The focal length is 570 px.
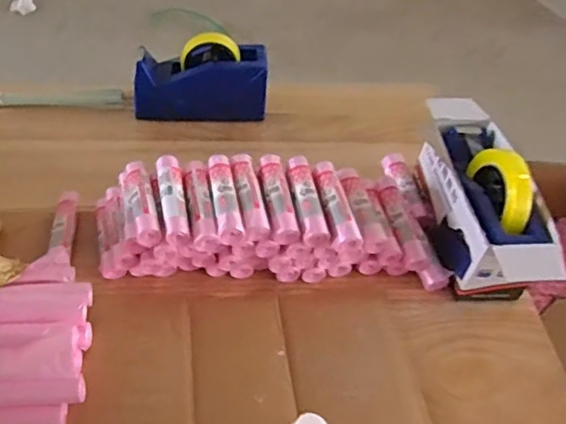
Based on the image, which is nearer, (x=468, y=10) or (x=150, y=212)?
(x=150, y=212)

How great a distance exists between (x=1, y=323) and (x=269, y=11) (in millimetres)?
1756

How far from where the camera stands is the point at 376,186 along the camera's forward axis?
768 millimetres

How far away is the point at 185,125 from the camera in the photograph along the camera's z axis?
877mm

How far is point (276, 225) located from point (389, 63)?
1.457m

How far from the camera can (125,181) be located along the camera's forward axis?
2.264 ft

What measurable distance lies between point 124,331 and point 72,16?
1770mm

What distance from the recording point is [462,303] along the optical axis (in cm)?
72.9

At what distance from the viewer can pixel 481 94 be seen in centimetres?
189.7

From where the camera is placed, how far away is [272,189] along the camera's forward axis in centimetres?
68.3

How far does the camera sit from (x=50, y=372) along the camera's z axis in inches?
20.72

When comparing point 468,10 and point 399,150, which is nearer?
point 399,150

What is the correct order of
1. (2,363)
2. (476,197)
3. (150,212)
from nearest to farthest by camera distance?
(2,363) < (150,212) < (476,197)

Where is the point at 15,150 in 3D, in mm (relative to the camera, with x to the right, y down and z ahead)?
(-416, -97, 844)

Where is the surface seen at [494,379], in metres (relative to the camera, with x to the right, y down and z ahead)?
(0.218, 0.179, 0.650)

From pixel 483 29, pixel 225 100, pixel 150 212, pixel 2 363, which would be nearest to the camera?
pixel 2 363

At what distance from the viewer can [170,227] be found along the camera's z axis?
62.3 centimetres

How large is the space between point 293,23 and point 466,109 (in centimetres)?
137.3

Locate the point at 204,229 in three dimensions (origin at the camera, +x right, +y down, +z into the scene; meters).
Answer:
(-0.088, 0.019, 0.632)

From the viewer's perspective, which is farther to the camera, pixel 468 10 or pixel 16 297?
pixel 468 10

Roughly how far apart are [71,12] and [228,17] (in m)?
0.580

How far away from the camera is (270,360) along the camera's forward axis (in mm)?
627
